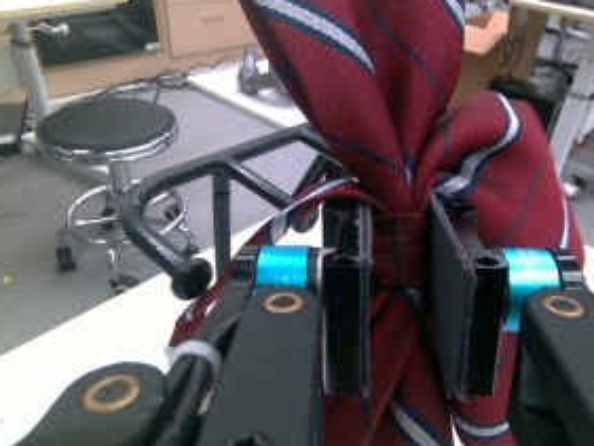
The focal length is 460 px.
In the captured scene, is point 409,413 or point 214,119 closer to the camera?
point 409,413

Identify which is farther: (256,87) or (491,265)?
(256,87)

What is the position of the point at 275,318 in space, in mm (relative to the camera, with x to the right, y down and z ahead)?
(-3, 14, 69)

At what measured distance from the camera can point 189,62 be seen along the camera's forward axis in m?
2.74

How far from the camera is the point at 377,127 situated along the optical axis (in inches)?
3.66

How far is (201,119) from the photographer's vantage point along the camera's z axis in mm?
2225

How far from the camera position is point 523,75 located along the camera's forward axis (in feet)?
7.04

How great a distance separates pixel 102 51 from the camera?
2416mm

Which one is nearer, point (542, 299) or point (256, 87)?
point (542, 299)

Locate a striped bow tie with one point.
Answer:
(411, 117)

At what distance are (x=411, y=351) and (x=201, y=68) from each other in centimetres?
287.9

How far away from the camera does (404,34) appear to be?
9.0cm

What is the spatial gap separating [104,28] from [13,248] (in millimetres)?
1412

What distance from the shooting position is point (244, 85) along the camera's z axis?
8.014 feet

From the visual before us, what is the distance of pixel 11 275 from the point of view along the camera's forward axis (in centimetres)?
133.3

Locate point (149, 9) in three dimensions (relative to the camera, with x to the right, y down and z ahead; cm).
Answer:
(-76.4, -111.6, 246.2)

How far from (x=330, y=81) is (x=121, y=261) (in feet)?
4.52

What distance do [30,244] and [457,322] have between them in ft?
5.19
